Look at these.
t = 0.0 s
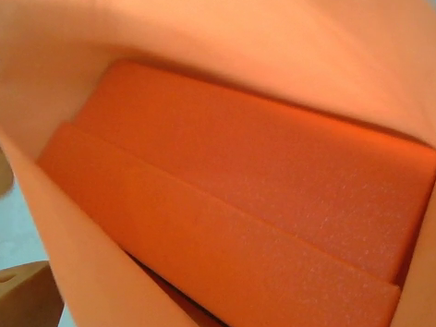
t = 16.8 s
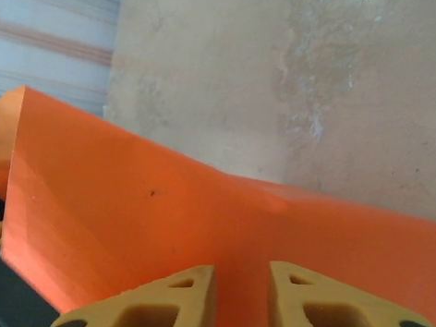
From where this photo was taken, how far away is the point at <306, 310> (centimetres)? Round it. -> about 7 cm
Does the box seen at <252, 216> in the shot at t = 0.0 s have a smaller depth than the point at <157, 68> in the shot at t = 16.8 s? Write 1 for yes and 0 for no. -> 1
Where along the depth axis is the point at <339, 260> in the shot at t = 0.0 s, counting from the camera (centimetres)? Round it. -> about 9 cm
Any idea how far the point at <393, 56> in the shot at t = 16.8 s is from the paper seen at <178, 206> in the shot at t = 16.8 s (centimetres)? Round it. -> about 20 cm
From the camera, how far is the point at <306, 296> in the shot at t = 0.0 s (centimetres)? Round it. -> about 9 cm
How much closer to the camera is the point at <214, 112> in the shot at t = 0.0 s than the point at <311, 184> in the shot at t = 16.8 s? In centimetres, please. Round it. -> 15 cm
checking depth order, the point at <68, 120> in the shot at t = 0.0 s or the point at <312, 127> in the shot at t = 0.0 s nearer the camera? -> the point at <312, 127> in the shot at t = 0.0 s
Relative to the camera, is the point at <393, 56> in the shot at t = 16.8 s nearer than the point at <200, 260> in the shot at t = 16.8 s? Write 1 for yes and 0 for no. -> 0
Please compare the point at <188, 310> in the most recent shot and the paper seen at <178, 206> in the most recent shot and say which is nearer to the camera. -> the point at <188, 310> in the most recent shot
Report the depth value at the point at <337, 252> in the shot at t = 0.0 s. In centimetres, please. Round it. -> about 10 cm
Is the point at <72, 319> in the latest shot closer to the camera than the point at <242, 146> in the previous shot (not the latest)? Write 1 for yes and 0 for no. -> 1
